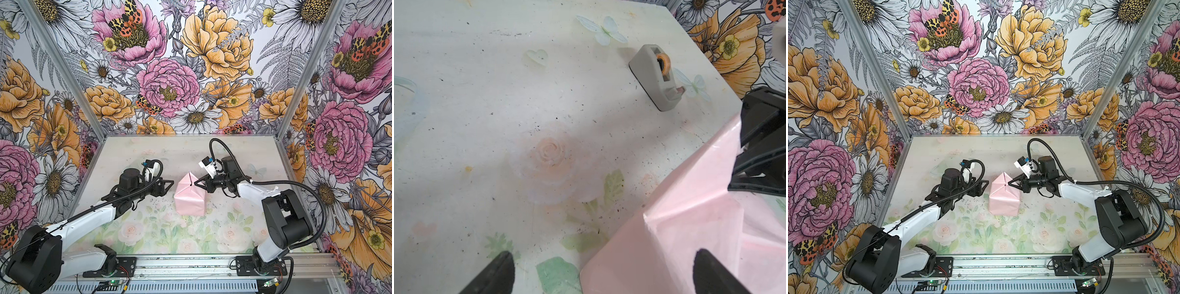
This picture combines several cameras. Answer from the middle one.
**What's the straight-line gap from fingertip to the tape dispenser seen at (657, 82)?**
Approx. 36.1 centimetres

